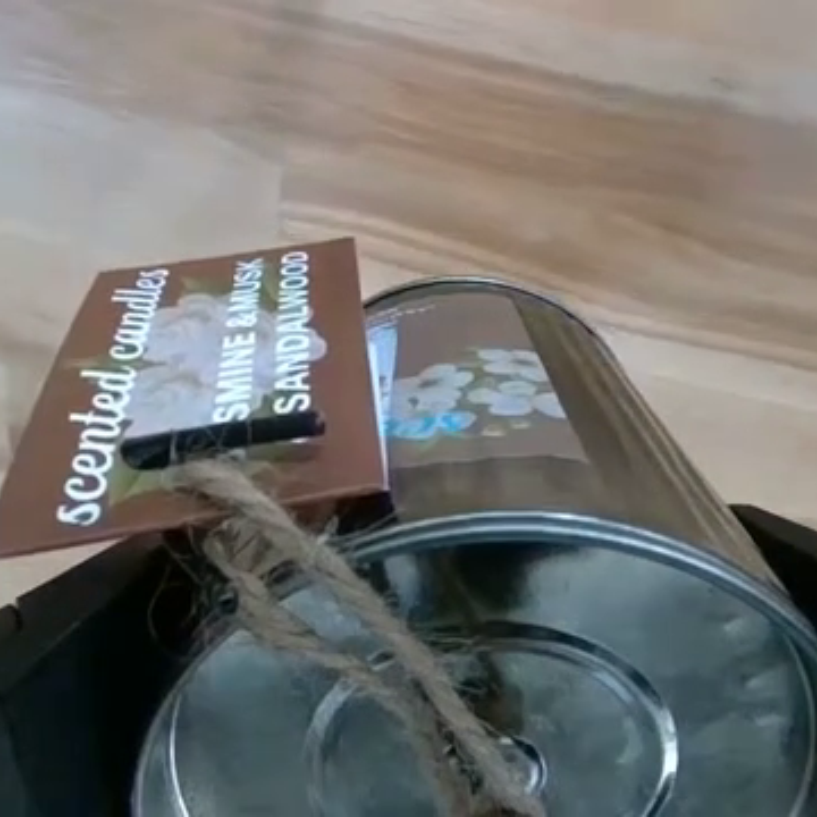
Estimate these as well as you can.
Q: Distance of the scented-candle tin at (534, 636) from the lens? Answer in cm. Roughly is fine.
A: 7
